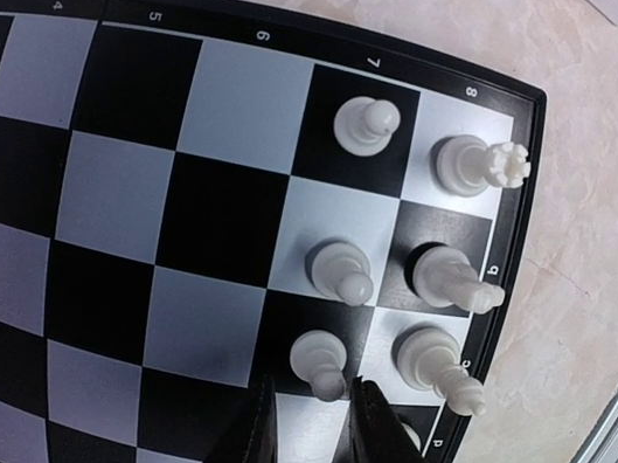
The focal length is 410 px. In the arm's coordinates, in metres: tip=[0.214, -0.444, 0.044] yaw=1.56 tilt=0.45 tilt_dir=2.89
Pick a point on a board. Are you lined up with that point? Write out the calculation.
Board: at (140, 166)
Where the gripper would land: (312, 398)
Offset right in the image ≈ -0.044 m
Offset up in the image ≈ 0.059 m
Image right, in the arm's axes = (cos(yaw), sin(yaw)) = (cos(1.56), sin(1.56)) = (0.011, 1.000)
Image up, in the arm's axes = (-sin(yaw), cos(yaw)) = (-1.000, 0.011)
Move = offset right * image right + offset up * image up = -0.044 * (0.011, 1.000) + 0.059 * (-1.000, 0.011) = (-0.059, -0.043) m
Goal = tip + move = (0.214, -0.444) + (-0.059, -0.043) = (0.155, -0.487) m
Length of the move = sqrt((-0.059)^2 + (-0.043)^2) = 0.073 m
Lined up (within 0.02 m)? 0.073 >= 0.02, so no
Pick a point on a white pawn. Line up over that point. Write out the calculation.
White pawn: at (318, 351)
Where the gripper would land: (312, 398)
Offset right in the image ≈ 0.003 m
Offset up in the image ≈ 0.007 m
Image right, in the arm's axes = (cos(yaw), sin(yaw)) = (cos(1.56), sin(1.56)) = (0.011, 1.000)
Image up, in the arm's axes = (-sin(yaw), cos(yaw)) = (-1.000, 0.011)
Move = offset right * image right + offset up * image up = 0.003 * (0.011, 1.000) + 0.007 * (-1.000, 0.011) = (-0.007, 0.003) m
Goal = tip + move = (0.214, -0.444) + (-0.007, 0.003) = (0.207, -0.441) m
Length of the move = sqrt((-0.007)^2 + 0.003^2) = 0.008 m
Lined up before moving (within 0.02 m)? 0.008 < 0.02, so yes
